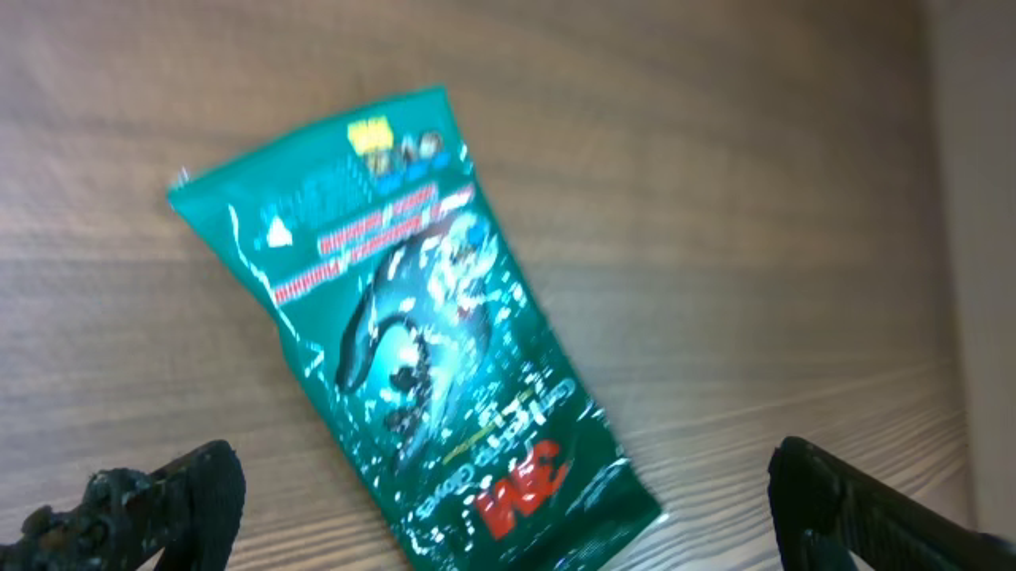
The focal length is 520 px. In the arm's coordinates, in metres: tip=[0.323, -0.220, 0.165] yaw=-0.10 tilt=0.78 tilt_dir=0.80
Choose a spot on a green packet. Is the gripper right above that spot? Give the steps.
Green packet: at (343, 216)
Where the gripper would land: (316, 395)
Error right in the image ≈ 0.006 m
Error up in the image ≈ 0.084 m
Image right, in the arm's axes = (cos(yaw), sin(yaw)) = (cos(-0.10), sin(-0.10)) = (0.995, -0.100)
Image up, in the arm's axes = (-sin(yaw), cos(yaw)) = (0.100, 0.995)
Move = error right × image right + error up × image up = 0.006 × (0.995, -0.100) + 0.084 × (0.100, 0.995) = (0.014, 0.083) m
New position = tip + move = (0.323, -0.220) + (0.014, 0.083) = (0.337, -0.137) m
Distance to move = √(0.014² + 0.083²) = 0.084 m
Lined up (within 0.02 m)? 0.084 ≥ 0.02, so no
